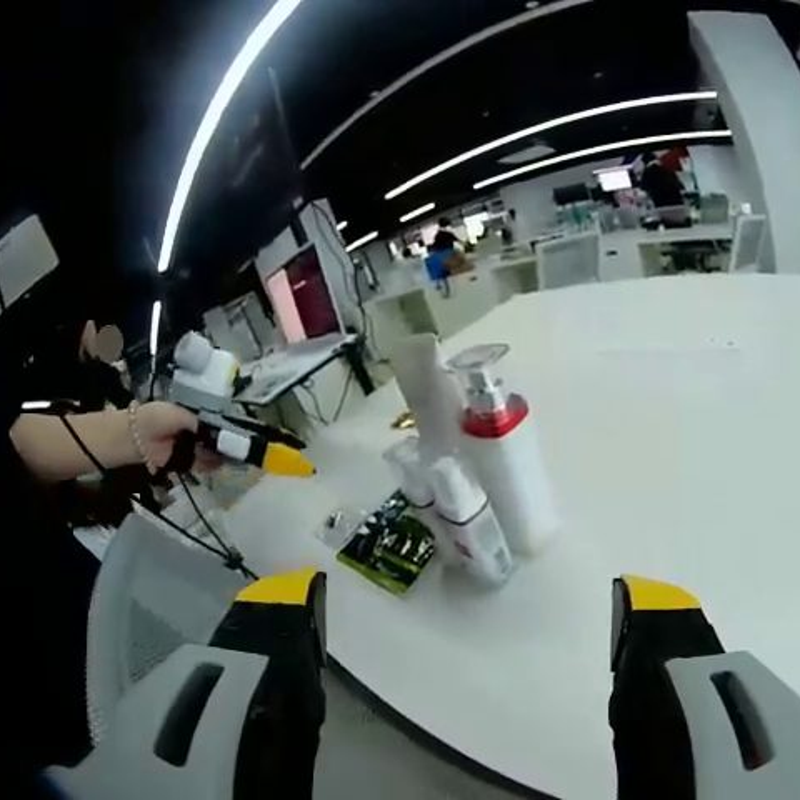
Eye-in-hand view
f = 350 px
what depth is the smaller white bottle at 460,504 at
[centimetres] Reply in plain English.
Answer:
The smaller white bottle at 460,504 has a depth from the camera of 21.2 centimetres.
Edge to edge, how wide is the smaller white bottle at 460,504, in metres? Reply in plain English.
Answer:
The smaller white bottle at 460,504 has a width of 0.033 metres.
